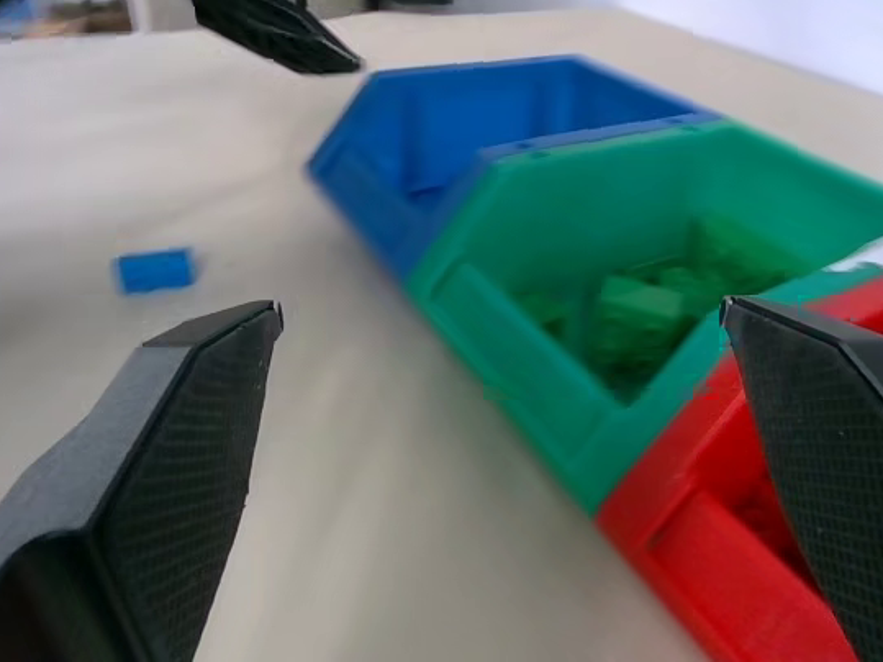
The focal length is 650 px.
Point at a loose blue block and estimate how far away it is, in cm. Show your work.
Location: (156, 269)
Edge pixels: (115, 277), (197, 266)
Span in the image = sqrt((197 - 115)^2 + (277 - 266)^2) = 83 px
Actual span ≈ 3.5 cm
Depth = focal length * actual span / span in the image = 650 * 3.5 / 83 = 27.4 cm
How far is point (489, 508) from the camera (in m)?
0.207
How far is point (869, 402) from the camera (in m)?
0.068
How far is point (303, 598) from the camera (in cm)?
18.1
